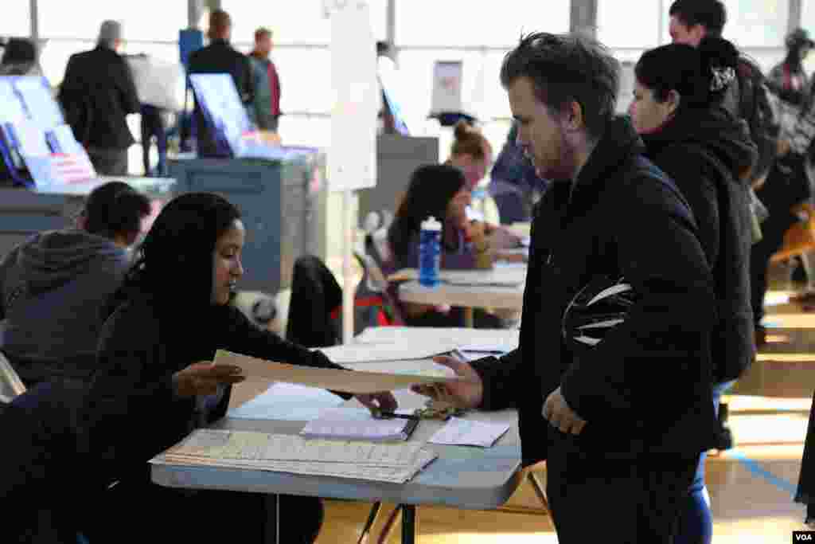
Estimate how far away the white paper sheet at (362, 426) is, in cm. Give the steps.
Endpoints: (304, 425), (409, 432)
Physical size ≈ 20.2 cm
Size in pixels = sqrt((409 - 304)^2 + (432 - 425)^2) = 105 px
Focal length ≈ 1210 px
Distance = focal length * physical size / size in pixels = 1210 * 20.2 / 105 = 232.8 cm
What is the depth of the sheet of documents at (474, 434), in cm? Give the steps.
Endpoints: (428, 440), (509, 425)
Physical size ≈ 15.9 cm
Size in pixels = sqrt((509 - 428)^2 + (440 - 425)^2) = 82 px
Distance = focal length * physical size / size in pixels = 1210 * 15.9 / 82 = 234.6 cm
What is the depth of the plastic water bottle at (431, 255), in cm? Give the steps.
Endpoints: (431, 216), (428, 287)
Physical size ≈ 27.4 cm
Size in pixels = sqrt((431 - 428)^2 + (287 - 216)^2) = 71 px
Distance = focal length * physical size / size in pixels = 1210 * 27.4 / 71 = 467.0 cm
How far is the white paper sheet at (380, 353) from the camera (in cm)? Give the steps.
Endpoints: (328, 357), (453, 344)
Physical size ≈ 32.0 cm
Size in pixels = sqrt((453 - 328)^2 + (357 - 344)^2) = 126 px
Distance = focal length * physical size / size in pixels = 1210 * 32.0 / 126 = 307.3 cm
